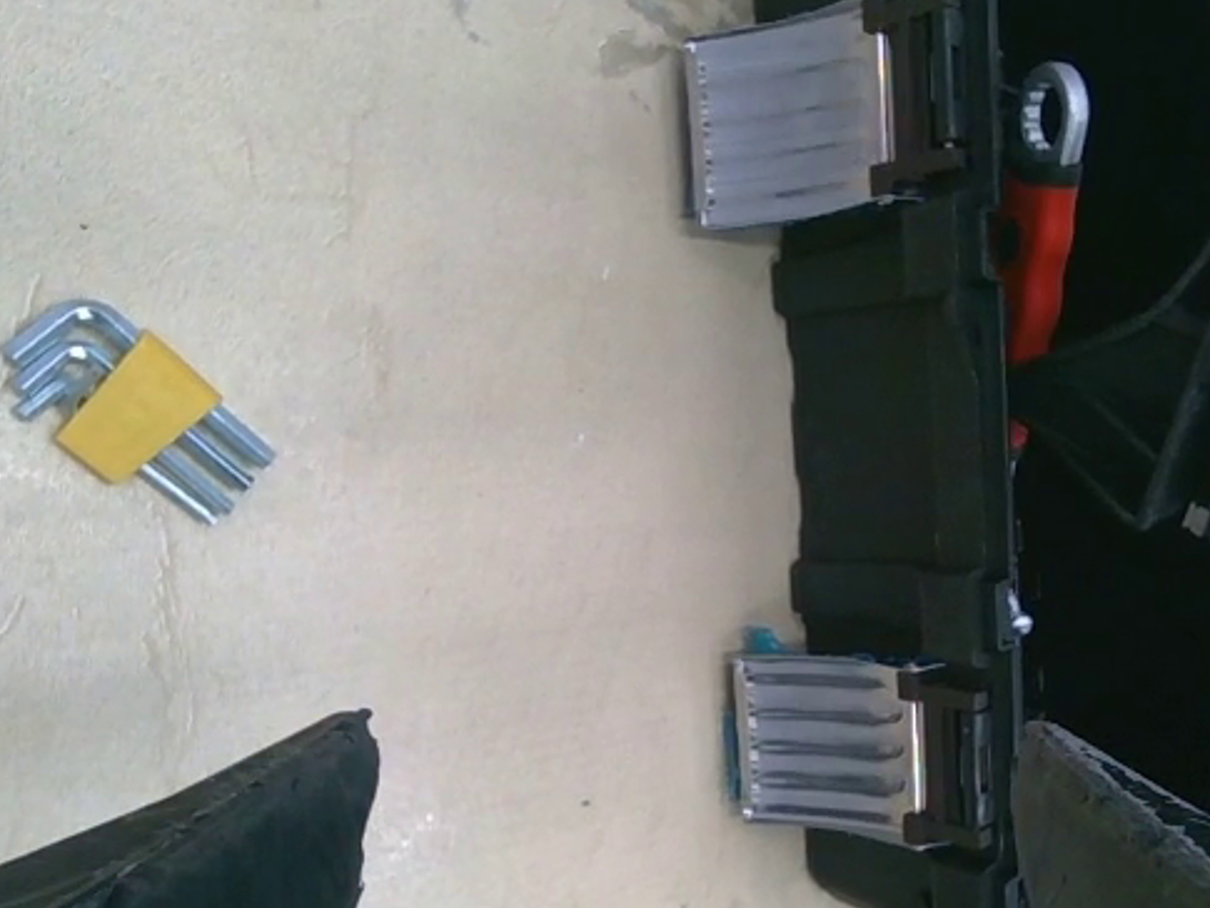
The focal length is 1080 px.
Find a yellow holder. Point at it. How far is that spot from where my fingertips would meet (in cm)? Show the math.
Where the fingertips would meet: at (675, 734), depth: about 14.8 cm
Yellow holder: at (150, 397), depth: about 26.1 cm
Forward = object depth - fingertip depth = 26.1 - 14.8 = 11.3 cm
Right of the fingertips: about -13.3 cm
Down from the fingertips: about -6.3 cm
Distance = sqrt(forward^2 + right^2 + down^2) = sqrt(11.3^2 + (-13.3)^2 + (-6.3)^2) = 18.6 cm
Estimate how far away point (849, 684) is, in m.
0.386
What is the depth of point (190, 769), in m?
0.278
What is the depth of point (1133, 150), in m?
0.462
